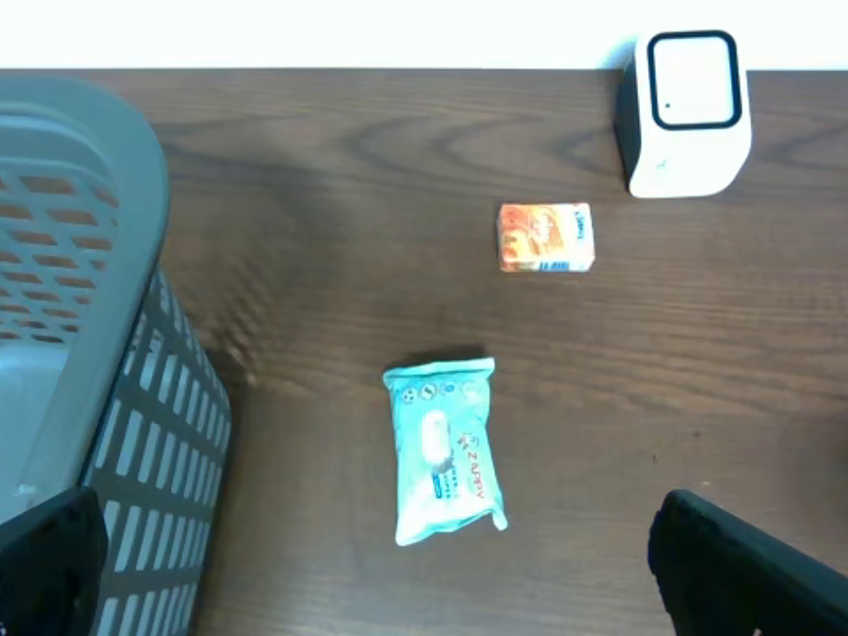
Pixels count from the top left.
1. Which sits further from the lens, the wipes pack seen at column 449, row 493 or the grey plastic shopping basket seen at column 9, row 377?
the grey plastic shopping basket
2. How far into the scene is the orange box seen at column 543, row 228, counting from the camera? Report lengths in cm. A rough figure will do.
48 cm
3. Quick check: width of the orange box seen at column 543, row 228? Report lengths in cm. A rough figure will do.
8 cm
